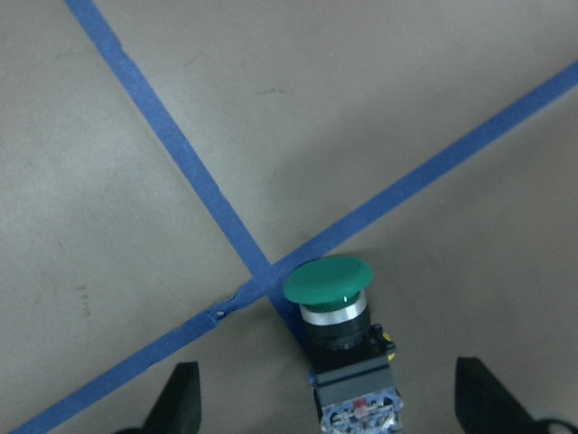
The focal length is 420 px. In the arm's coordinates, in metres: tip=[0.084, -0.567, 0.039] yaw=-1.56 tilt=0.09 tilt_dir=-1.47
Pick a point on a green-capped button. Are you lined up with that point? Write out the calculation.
Green-capped button: at (328, 284)
Where the gripper would land: (316, 348)
Offset right in the image ~ 0.004 m
Offset up in the image ~ 0.028 m
Image right, in the arm's axes = (cos(yaw), sin(yaw)) = (cos(-1.56), sin(-1.56)) = (0.011, -1.000)
Image up, in the arm's axes = (-sin(yaw), cos(yaw)) = (1.000, 0.011)
Move = offset right * image right + offset up * image up = 0.004 * (0.011, -1.000) + 0.028 * (1.000, 0.011) = (0.028, -0.004) m
New position = tip + move = (0.084, -0.567) + (0.028, -0.004) = (0.112, -0.571) m
Distance to move = sqrt(0.028**2 + (-0.004)**2) = 0.028 m
Lined up (within 0.02 m)? 0.028 >= 0.02, so no
